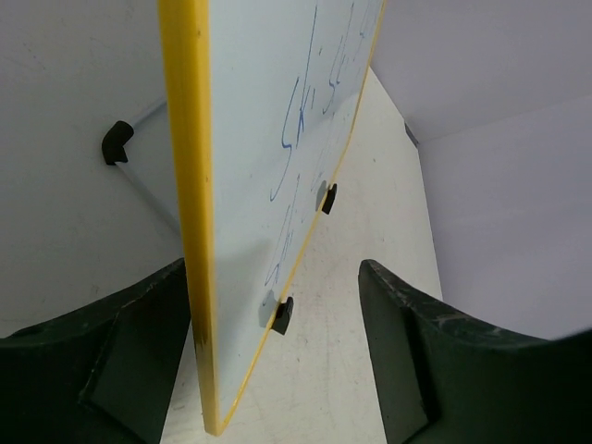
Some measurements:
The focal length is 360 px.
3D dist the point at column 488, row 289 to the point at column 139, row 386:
36.6 inches.
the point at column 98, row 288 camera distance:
7.0 inches.
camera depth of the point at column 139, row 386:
3.8 inches.
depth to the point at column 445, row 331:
2.9 inches.
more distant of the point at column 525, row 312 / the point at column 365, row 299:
The point at column 525, row 312.
